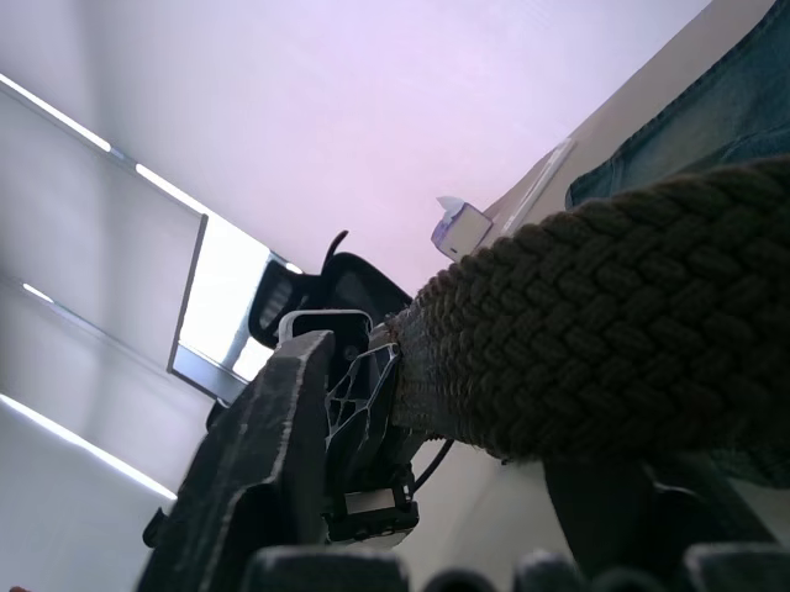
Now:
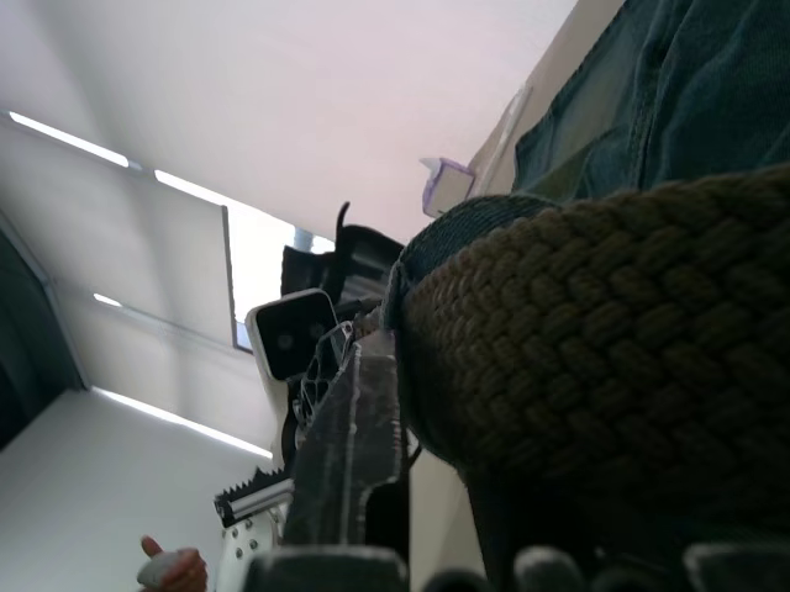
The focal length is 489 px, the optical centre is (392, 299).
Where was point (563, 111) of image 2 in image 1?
[635, 153]
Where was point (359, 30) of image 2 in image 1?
[398, 67]
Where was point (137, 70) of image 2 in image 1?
[154, 59]
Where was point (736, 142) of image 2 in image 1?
out of view
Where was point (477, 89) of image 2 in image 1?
[498, 147]
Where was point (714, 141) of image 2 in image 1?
out of view
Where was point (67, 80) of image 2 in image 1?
[73, 52]
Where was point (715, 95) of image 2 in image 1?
out of view
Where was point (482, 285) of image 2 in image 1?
on the gripper
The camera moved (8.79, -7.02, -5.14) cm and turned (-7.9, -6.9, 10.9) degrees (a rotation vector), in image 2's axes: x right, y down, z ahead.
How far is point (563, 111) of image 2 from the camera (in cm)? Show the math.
Same point in image 1: (635, 153)
Lens distortion: small
Corrected for the turn = (635, 153) rotated by (7.9, 6.9, -10.9) degrees = (687, 6)
Disparity in x = 687 - 563 = 124 px
Pixels from centre = 687 - 392 = 295 px
Depth = (focal length · move right - pixels from centre · move ahead) / disparity = (489 · 8.79 - 295 · (-5.14)) / 124 = (4298.31 - (-1516.3)) / 124 = 5814.61 / 124 = 46.9 cm
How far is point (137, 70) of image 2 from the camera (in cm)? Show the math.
Same point in image 1: (154, 59)
Lens distortion: small
Corrected for the turn = (154, 59) rotated by (7.9, 6.9, -10.9) degrees = (162, 33)
Disparity in y = 33 - 70 = -37 px
Pixels from centre = 33 - 299 = -266 px
Depth = (focal length · move down - pixels from centre · move ahead) / disparity = (489 · (-7.02) - (-266) · (-5.14)) / (-37) = (-3432.78 - 1367.24) / (-37) = -4800.02 / (-37) = 129.7 cm
